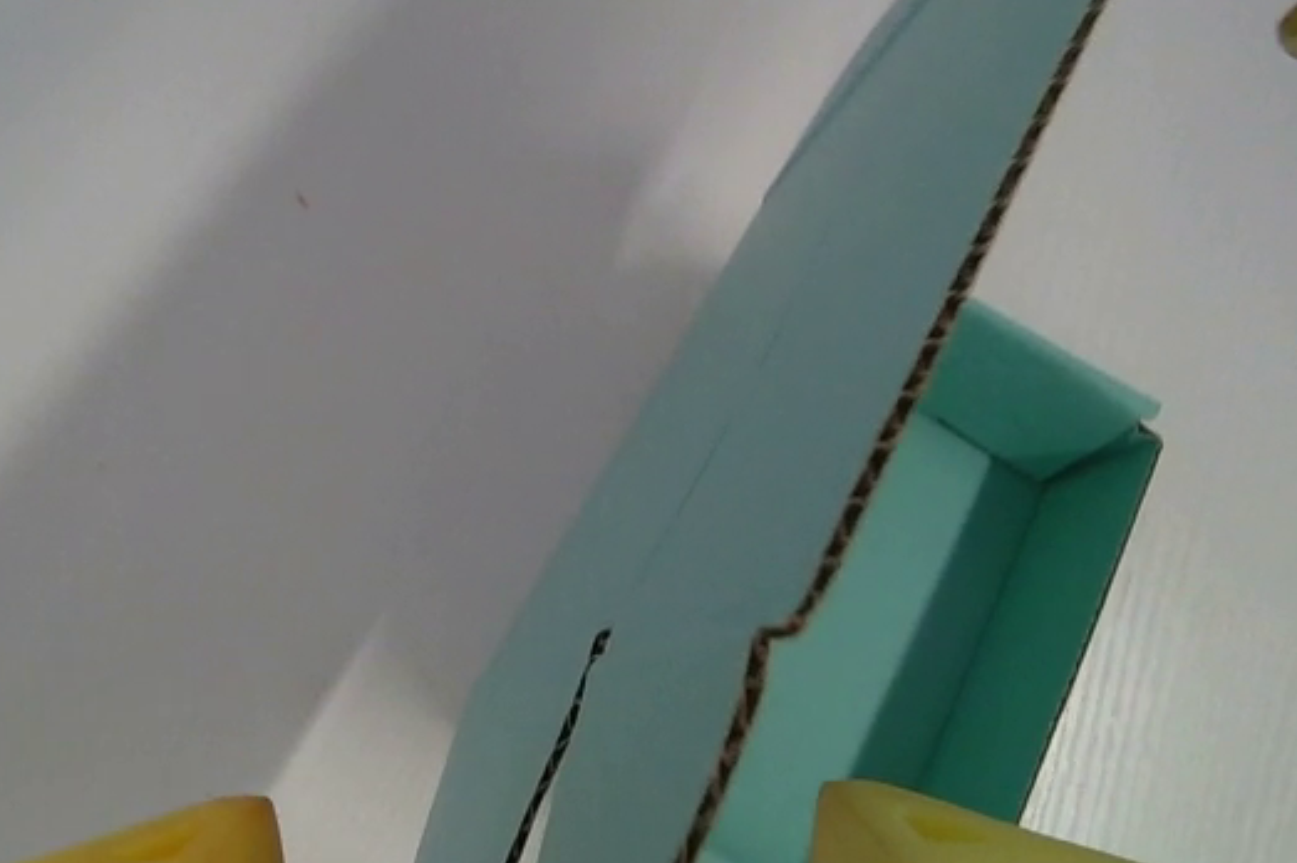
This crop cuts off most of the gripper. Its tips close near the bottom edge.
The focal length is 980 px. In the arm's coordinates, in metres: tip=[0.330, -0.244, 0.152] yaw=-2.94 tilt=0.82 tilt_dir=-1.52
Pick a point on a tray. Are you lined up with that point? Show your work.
Tray: at (968, 608)
Going straight down, the gripper lands at: (532, 844)
Gap right in the image ≈ 0.141 m
Gap up in the image ≈ 0.059 m
Image right, in the arm's axes = (cos(yaw), sin(yaw)) = (cos(-2.94), sin(-2.94)) = (-0.980, -0.200)
Image up, in the arm's axes = (-sin(yaw), cos(yaw)) = (0.200, -0.980)
Move = gap right × image right + gap up × image up = 0.141 × (-0.980, -0.200) + 0.059 × (0.200, -0.980) = (-0.126, -0.086) m
Goal = tip + move = (0.330, -0.244) + (-0.126, -0.086) = (0.204, -0.330) m
Length of the move = √((-0.126)² + (-0.086)²) = 0.153 m
Lined up (within 0.02 m)? 0.153 ≥ 0.02, so no
